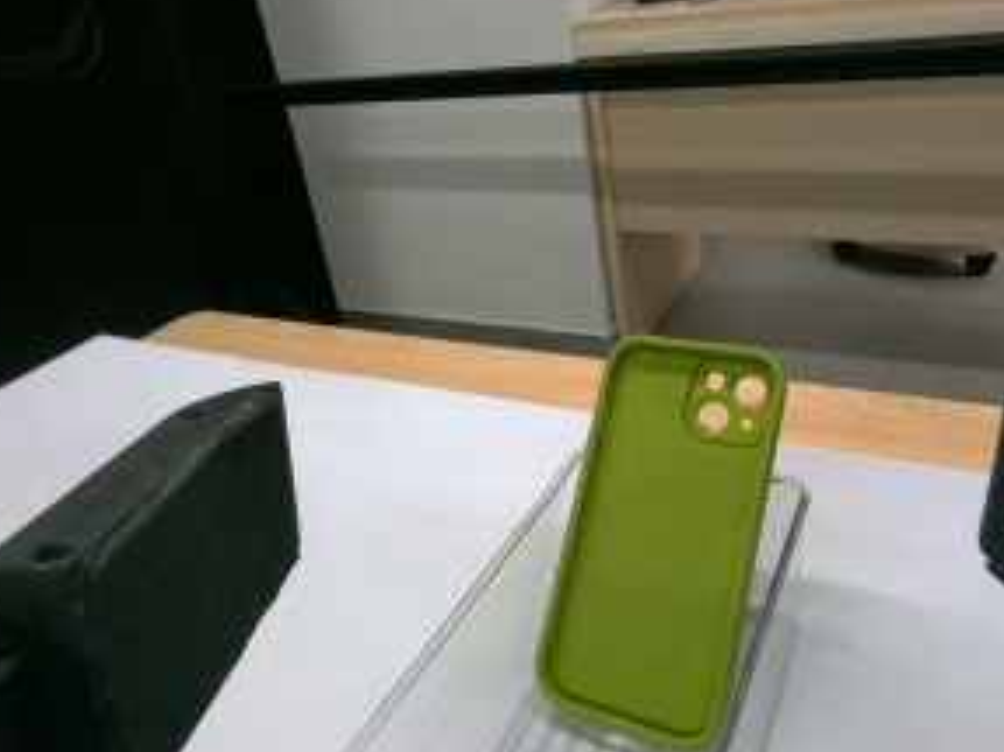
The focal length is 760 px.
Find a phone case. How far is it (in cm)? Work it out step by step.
Pixel: (648, 603)
Edge pixels: (622, 728), (699, 344)
Apparent span = √((699 - 622)² + (728 - 344)²) = 392 px
True span ≈ 15.1 cm
Depth = focal length × true span / apparent span = 760 × 15.1 / 392 = 29.3 cm
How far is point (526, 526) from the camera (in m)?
0.292
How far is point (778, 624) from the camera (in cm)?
32.2
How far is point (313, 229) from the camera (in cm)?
163.2
